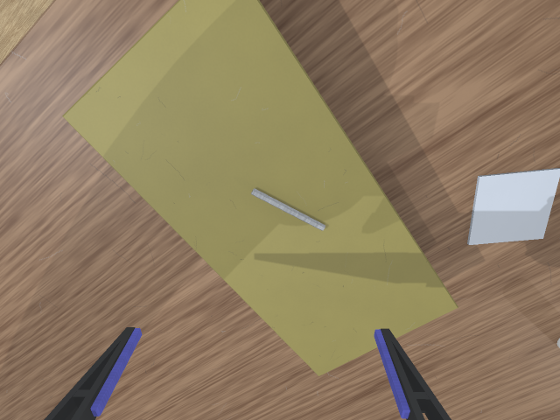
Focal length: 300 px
If I want the jaws centered on the box at pixel (x=275, y=137) vertically in the wrist view, how far up or down do I go? (Unit: centimetres) Write numbers in words. Up by seven centimetres.
Could you tell me how far to the left or right the tile at pixel (x=513, y=206) is from the fingers? (Unit: centimetres) Write numbers in words. Right by eighteen centimetres.
need to line the fingers up with the spot at (x=446, y=100), which way, left or right? Right.
The driver bit at pixel (x=288, y=209) sits on which side of the fingers, left or right? Right.
